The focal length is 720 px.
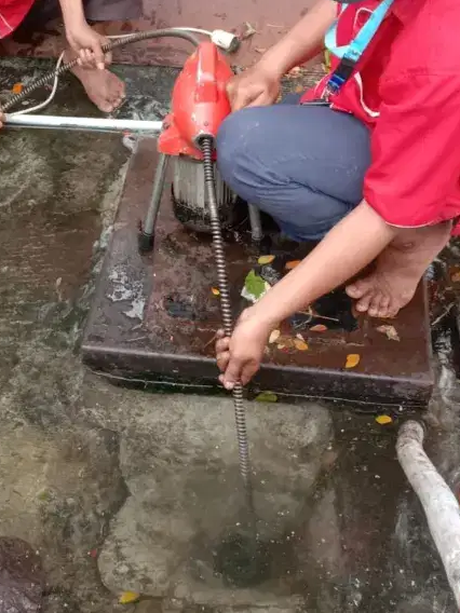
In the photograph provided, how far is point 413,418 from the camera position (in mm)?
2159

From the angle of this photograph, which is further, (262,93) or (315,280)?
(262,93)

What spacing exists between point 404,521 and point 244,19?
2.26m

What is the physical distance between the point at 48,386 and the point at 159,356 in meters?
0.37

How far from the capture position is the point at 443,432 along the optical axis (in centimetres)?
214

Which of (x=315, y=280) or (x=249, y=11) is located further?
(x=249, y=11)

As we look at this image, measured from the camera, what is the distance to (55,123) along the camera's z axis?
2.55 metres

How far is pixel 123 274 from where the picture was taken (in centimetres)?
229

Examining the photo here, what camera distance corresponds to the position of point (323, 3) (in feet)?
6.84

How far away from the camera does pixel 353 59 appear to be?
1.78m

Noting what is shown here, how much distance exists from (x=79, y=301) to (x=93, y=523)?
765mm

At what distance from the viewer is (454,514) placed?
1.65m

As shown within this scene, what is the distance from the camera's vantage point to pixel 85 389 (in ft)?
7.16

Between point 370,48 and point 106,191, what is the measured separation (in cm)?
130

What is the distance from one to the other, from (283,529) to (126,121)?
1541mm

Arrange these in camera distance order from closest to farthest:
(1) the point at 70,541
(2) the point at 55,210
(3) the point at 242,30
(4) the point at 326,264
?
(4) the point at 326,264, (1) the point at 70,541, (2) the point at 55,210, (3) the point at 242,30

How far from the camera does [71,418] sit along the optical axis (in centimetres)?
212

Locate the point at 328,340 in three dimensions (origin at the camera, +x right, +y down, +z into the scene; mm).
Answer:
(286, 96, 2149)

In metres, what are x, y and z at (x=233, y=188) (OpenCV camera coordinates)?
(0.01, -0.34, 2.06)

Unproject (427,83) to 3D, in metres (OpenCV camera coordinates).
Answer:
(0.38, -0.43, 1.39)

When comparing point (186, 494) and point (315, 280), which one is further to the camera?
point (186, 494)

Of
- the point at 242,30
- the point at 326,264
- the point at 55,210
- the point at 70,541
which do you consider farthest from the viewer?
the point at 242,30

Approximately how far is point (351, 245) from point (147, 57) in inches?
79.6
